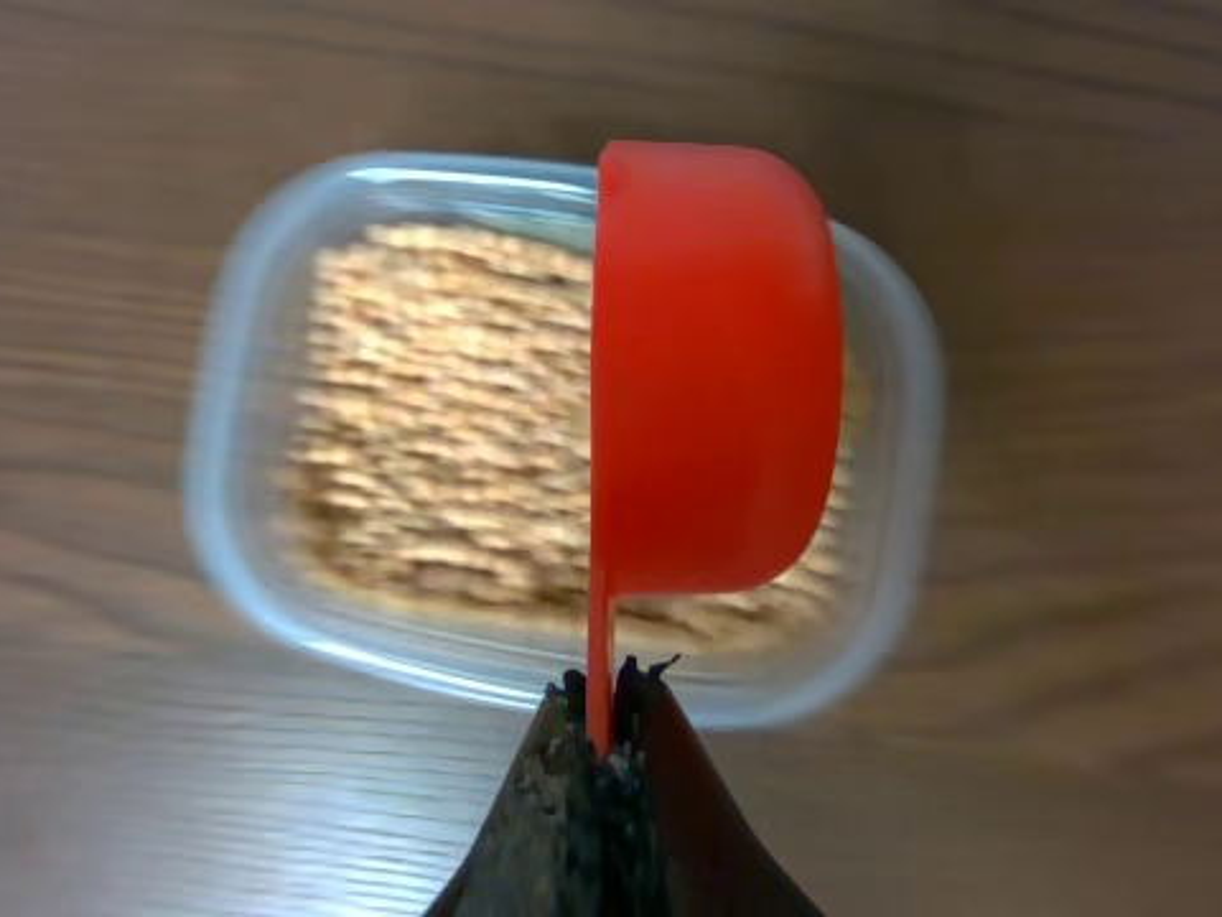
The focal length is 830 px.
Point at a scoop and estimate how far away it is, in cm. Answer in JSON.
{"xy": [719, 327], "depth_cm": 8.9}
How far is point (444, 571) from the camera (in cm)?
20.1
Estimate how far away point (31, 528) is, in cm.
26.1
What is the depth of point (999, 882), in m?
0.243
